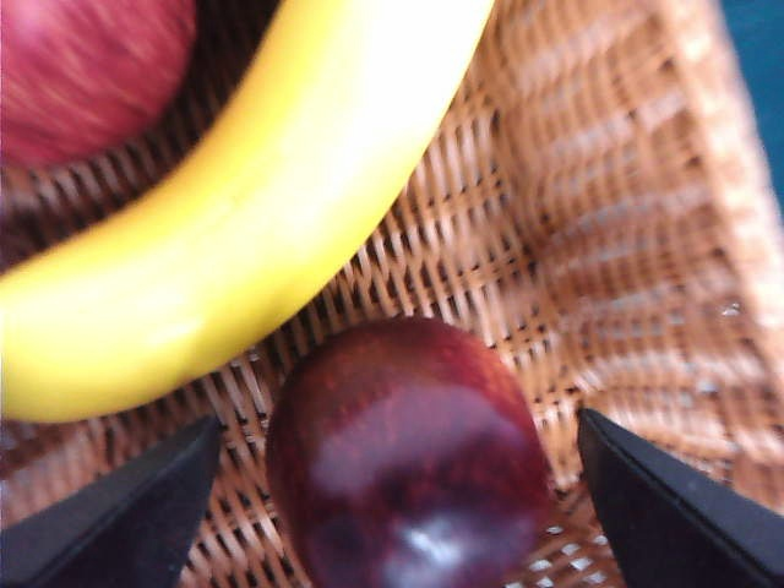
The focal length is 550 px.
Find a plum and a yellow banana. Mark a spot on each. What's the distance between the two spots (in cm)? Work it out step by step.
Plum: pixel (410, 453), depth ≈ 10.7 cm
Yellow banana: pixel (234, 233), depth ≈ 11.4 cm
Difference across the image ≈ 5.6 cm
Depth difference = 11.4 − 10.7 = 0.7 cm
Total distance = √(difference across the image² + depth difference²) = √(5.6² + 0.7²) = 5.6 cm
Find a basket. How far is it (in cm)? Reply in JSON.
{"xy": [611, 246], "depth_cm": 14.1}
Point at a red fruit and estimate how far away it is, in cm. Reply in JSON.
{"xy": [86, 67], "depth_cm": 10.0}
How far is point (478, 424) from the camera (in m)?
0.11
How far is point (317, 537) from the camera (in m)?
0.11
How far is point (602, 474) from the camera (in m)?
0.11
